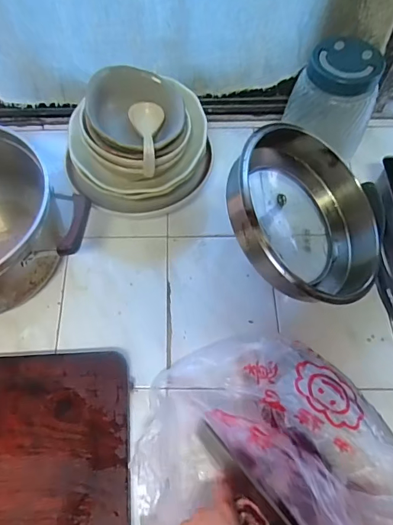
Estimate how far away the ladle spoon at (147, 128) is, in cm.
53.1
